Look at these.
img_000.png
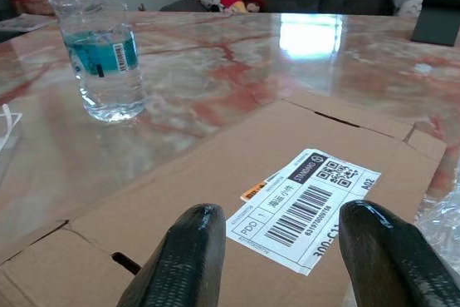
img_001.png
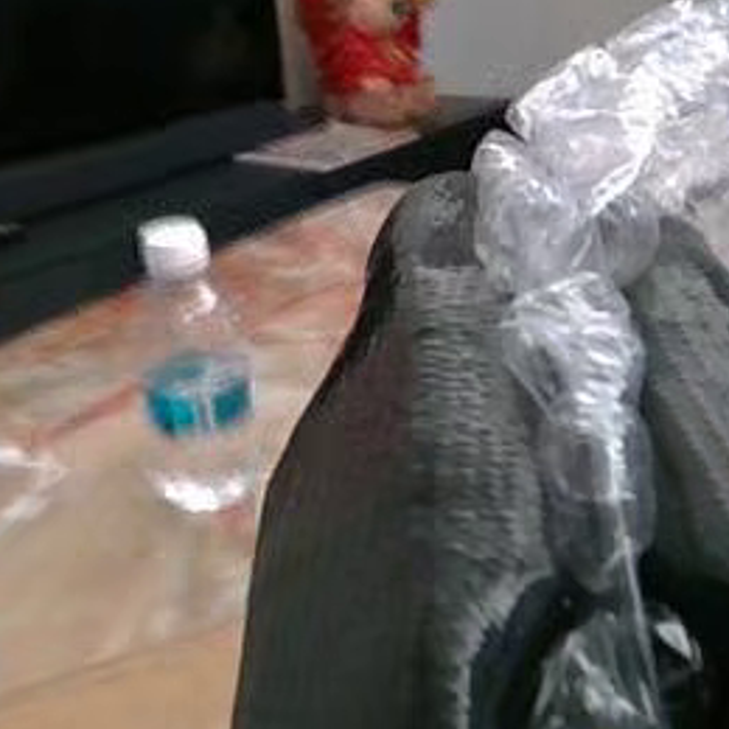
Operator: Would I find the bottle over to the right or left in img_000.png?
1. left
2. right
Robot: 1. left
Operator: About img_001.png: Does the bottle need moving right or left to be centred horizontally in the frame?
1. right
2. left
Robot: 1. right
